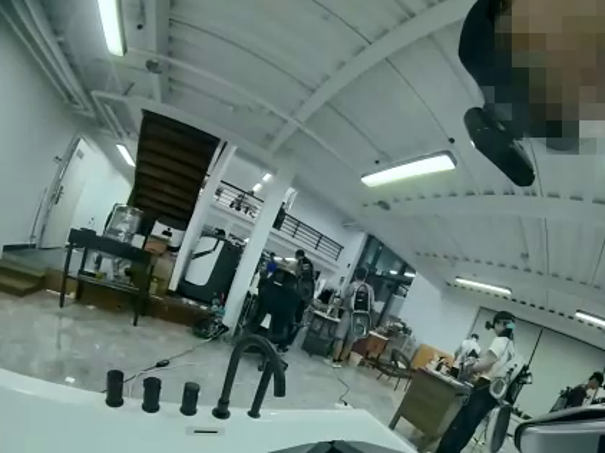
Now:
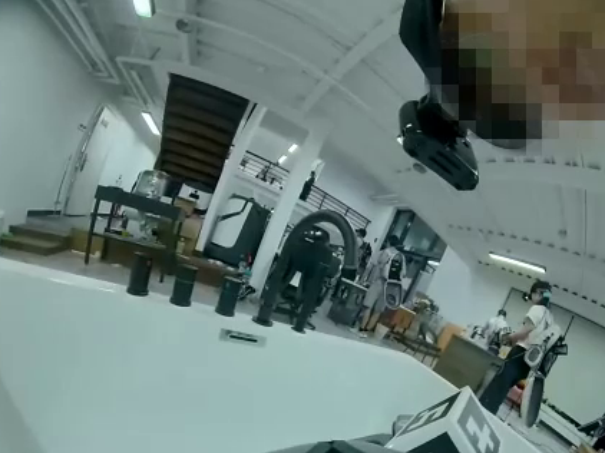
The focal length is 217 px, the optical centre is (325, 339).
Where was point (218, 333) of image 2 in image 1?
[184, 430]
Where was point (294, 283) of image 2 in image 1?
[265, 324]
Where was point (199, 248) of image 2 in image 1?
[173, 288]
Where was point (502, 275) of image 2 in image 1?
[471, 295]
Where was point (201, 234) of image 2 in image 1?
[174, 273]
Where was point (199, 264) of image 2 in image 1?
[172, 304]
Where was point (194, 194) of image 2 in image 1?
[167, 231]
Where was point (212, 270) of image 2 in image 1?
[185, 310]
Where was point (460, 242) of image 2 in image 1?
[428, 268]
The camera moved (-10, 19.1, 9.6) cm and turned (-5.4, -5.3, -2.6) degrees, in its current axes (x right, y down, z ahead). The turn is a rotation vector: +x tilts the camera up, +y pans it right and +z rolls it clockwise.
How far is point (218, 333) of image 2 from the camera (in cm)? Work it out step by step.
In image 1: (184, 430)
Lens distortion: too large to triangulate
Depth ~ 45.8 cm
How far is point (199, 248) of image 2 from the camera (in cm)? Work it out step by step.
In image 1: (173, 288)
Lens distortion: too large to triangulate
Depth ~ 264.4 cm
